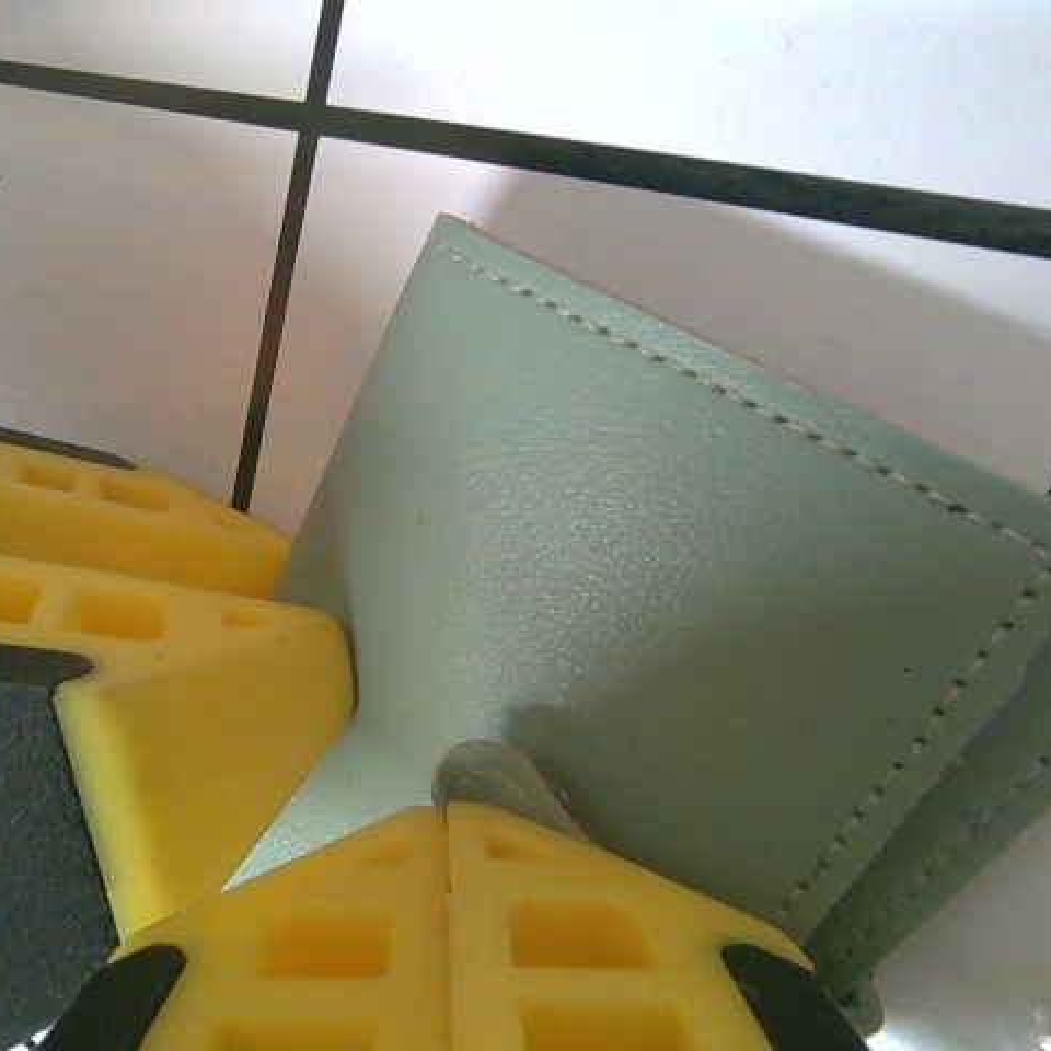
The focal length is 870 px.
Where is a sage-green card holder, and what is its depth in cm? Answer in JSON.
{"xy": [603, 548], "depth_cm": 8.5}
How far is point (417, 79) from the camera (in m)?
0.109
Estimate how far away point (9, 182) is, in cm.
16.3
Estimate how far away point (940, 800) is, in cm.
8.0
